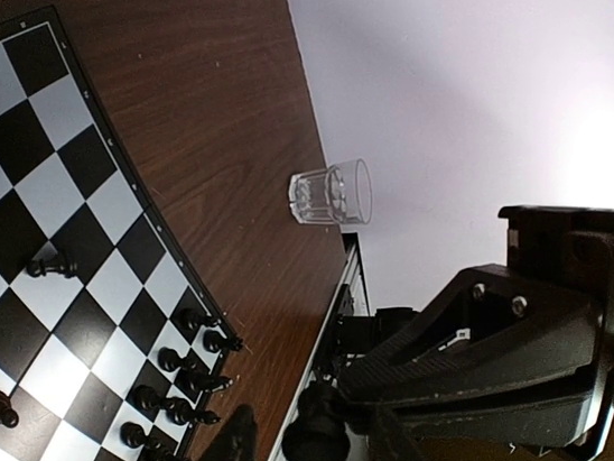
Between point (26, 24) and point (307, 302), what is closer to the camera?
point (26, 24)

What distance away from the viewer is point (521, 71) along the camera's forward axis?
50.2 centimetres

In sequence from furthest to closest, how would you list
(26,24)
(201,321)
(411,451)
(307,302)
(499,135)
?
1. (499,135)
2. (307,302)
3. (201,321)
4. (26,24)
5. (411,451)

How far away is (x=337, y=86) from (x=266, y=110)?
229 millimetres

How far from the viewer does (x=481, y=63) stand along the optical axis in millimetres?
518

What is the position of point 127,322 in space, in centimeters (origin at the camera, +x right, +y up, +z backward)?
(-10.5, -5.4, -19.9)

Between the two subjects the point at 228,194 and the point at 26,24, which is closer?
the point at 26,24

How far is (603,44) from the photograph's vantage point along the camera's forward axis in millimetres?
430

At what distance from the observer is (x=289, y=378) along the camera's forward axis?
44.0 centimetres

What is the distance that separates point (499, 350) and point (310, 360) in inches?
17.49

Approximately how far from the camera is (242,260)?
0.361 meters

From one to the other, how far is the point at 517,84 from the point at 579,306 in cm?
56.1

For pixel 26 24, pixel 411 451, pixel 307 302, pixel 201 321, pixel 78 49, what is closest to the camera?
pixel 411 451

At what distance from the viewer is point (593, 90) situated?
1.550 feet

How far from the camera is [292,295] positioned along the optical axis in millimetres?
464

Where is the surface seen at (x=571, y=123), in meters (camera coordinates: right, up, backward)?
(0.446, 0.178, -0.512)

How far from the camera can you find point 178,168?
0.910 ft

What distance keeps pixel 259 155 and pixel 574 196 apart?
0.561 meters

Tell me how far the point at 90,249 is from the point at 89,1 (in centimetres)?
16.0

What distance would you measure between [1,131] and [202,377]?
19.7 centimetres

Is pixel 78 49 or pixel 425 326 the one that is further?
pixel 78 49

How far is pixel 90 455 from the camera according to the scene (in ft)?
0.512

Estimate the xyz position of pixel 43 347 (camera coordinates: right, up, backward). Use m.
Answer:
(-0.126, -0.056, -0.145)
